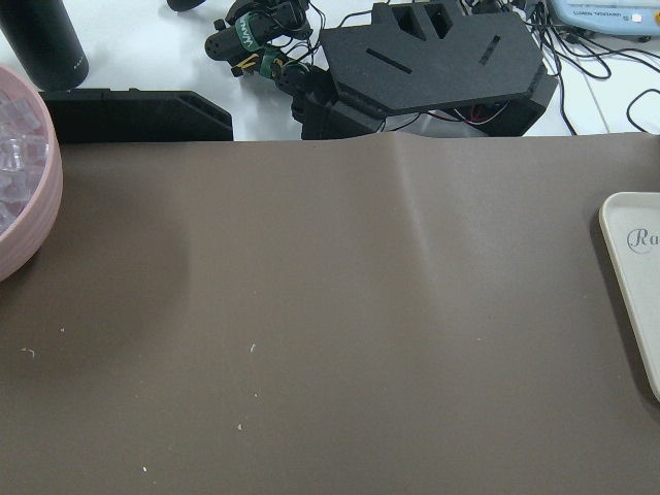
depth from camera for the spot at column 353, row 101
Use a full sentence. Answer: The depth of the spot at column 353, row 101 is 48.3 centimeters.
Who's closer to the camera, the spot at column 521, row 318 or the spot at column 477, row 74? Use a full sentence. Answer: Of the spot at column 521, row 318 and the spot at column 477, row 74, the lower depth value goes to the spot at column 521, row 318.
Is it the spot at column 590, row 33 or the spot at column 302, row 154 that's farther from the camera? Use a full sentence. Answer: Between the spot at column 590, row 33 and the spot at column 302, row 154, the object deeper in the scene is the spot at column 590, row 33.
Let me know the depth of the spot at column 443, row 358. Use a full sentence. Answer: In camera coordinates, the spot at column 443, row 358 has a depth of 40.0 centimeters.
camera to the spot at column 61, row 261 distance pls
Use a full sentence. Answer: The distance between the lens and the spot at column 61, row 261 is 39.4 centimeters.
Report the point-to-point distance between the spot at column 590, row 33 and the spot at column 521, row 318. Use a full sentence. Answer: Measured in 3D, the distance from the spot at column 590, row 33 to the spot at column 521, row 318 is 57.9 centimeters.
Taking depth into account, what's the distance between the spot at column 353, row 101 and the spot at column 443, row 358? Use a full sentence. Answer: Between the spot at column 353, row 101 and the spot at column 443, row 358, the distance is 26.4 centimeters.
